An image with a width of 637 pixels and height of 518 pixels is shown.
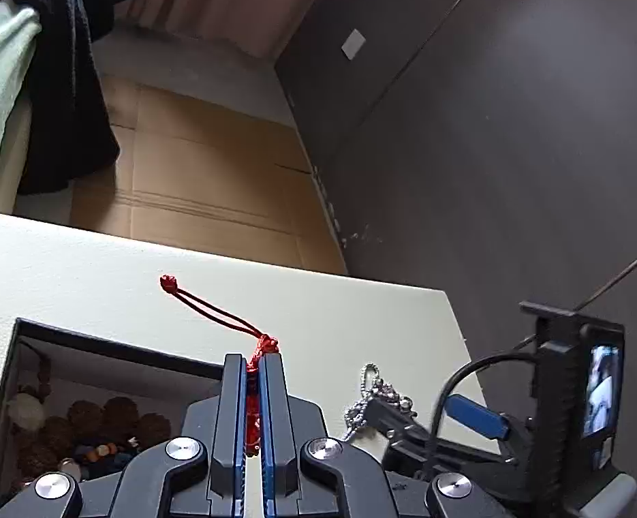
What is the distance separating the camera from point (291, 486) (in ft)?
0.237

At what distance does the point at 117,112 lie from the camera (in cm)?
95.0

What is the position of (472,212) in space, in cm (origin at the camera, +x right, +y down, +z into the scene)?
(31.2, -9.0, 80.2)

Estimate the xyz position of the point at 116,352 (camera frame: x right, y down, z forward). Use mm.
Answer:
(-83, 39, 157)

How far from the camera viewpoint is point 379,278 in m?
0.996

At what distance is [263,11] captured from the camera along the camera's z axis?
4.338ft

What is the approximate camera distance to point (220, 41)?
4.590 feet

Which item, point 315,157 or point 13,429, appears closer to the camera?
point 13,429

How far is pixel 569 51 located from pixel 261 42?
114.1 centimetres

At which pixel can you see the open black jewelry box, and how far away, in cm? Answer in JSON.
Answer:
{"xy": [110, 349], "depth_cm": 15.6}

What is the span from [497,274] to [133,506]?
0.775 meters

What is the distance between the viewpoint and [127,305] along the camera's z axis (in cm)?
22.9

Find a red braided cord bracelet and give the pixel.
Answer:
(257, 363)

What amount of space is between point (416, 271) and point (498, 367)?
28.8cm

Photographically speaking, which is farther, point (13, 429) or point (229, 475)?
point (13, 429)

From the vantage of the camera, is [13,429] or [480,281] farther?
[480,281]

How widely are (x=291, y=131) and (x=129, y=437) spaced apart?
4.276ft

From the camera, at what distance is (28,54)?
0.366 meters

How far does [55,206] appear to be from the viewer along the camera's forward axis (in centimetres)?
69.4
